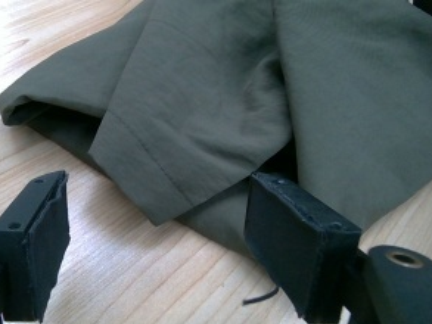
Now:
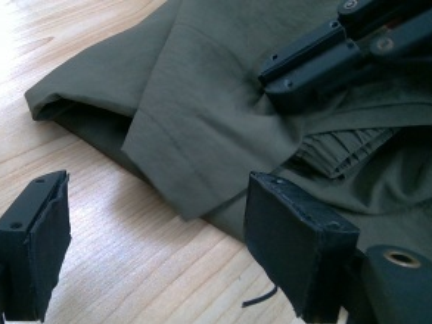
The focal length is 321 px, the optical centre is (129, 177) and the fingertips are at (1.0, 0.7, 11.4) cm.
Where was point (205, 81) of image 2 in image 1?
[177, 81]
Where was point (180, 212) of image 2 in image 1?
[150, 217]
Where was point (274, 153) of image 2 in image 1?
[251, 156]
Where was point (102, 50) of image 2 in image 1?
[76, 50]
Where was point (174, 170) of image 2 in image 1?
[143, 173]
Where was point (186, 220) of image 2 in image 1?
[157, 225]
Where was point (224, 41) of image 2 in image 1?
[200, 36]
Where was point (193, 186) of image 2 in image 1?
[163, 190]
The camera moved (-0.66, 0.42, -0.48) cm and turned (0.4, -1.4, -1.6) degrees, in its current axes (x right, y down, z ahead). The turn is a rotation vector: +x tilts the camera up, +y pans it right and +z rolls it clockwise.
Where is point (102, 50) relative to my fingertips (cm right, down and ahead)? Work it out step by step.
In image 1: (76, 50)
Lens distortion: small
Without the rotation = (76, 50) rotated by (-0.4, 1.4, 1.6) degrees = (88, 52)
Disparity in x = 88 - 102 = -14 px
Pixels from centre = 88 - 129 = -41 px
Depth = (focal length * move right - pixels from centre * move ahead) / disparity = (321 * (-0.66) - (-41) * (-0.48)) / (-14) = (-211.86 - 19.68) / (-14) = -231.54 / (-14) = 16.5 cm
Right of the camera = (x - centre x) * depth / focal length = (102 - 129) * 16.5 / 321 = -1.4 cm
Down from the camera = (y - centre y) * depth / focal length = (50 - 177) * 16.5 / 321 = -6.5 cm
Offset = (right, down, depth) - fingertips = (-1.4, -6.5, 16.5) - (1.0, 0.7, 11.4) = (-2.4, -7.2, 5.1) cm
Would closing now pinch that exact spot? no
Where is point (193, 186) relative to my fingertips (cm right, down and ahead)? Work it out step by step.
In image 1: (163, 190)
Lens distortion: too large to triangulate
Depth by eye ≈ 14.1 cm
Right of the camera = (x - centre x) * depth / focal length = (193 - 129) * 14.1 / 321 = 2.8 cm
Down from the camera = (y - centre y) * depth / focal length = (186 - 177) * 14.1 / 321 = 0.4 cm
Offset = (right, down, depth) - fingertips = (2.8, 0.4, 14.1) - (1.0, 0.7, 11.4) = (1.8, -0.3, 2.7) cm
Would closing now pinch that exact spot? no
